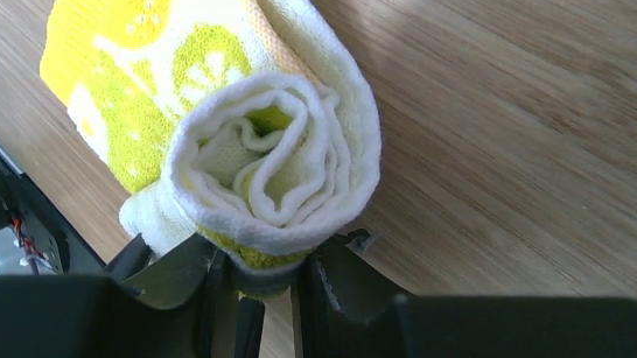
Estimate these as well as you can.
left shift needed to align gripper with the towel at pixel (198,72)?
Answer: yep
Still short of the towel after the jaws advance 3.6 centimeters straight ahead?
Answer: nope
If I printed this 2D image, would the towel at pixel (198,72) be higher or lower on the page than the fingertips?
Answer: higher
